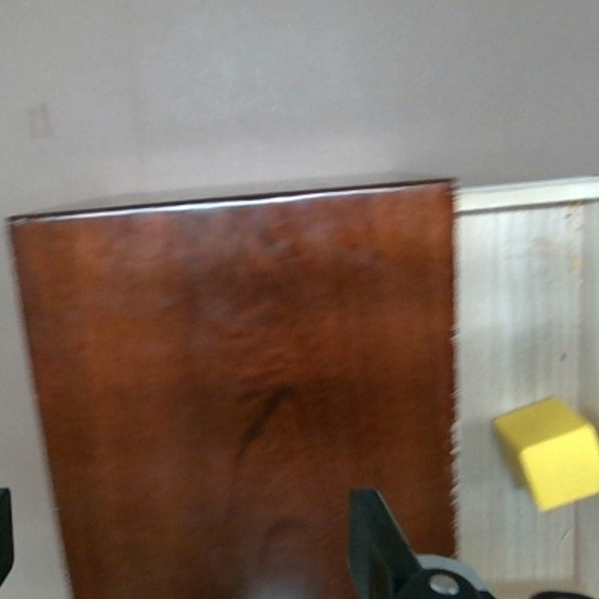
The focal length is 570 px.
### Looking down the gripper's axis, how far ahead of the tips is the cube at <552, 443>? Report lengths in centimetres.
20.5 cm

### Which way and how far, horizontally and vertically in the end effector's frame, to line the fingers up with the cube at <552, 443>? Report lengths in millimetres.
right: 231 mm, down: 59 mm

